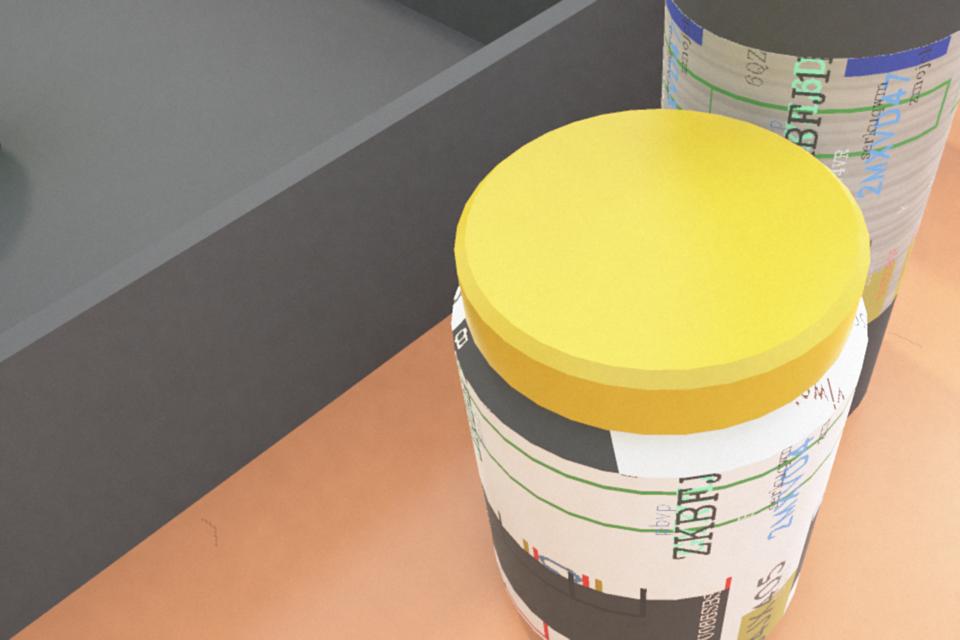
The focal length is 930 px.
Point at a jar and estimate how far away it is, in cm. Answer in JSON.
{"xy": [657, 369], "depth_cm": 13.1}
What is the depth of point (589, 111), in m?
0.285
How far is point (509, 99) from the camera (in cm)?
25.7
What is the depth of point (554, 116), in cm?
27.5
